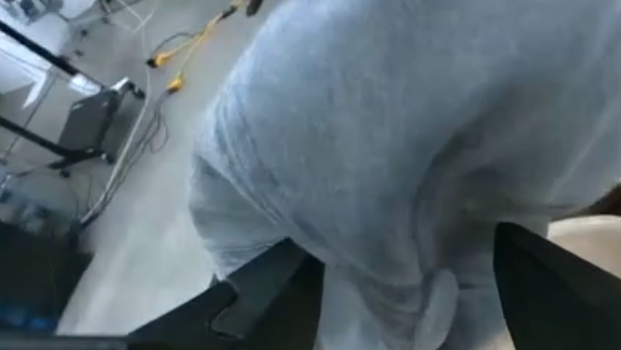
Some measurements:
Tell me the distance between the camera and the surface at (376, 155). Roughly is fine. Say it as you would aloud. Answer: Three inches
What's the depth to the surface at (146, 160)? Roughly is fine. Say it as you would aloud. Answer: One hundred thirteen inches
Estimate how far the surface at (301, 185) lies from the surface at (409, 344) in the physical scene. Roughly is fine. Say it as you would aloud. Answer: Two inches
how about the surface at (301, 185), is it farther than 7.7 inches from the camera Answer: No
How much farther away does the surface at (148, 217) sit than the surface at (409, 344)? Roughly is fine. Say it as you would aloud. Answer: Ninety-six inches
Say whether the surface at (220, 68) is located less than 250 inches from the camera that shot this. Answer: Yes
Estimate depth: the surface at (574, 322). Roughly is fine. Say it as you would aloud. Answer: Three inches
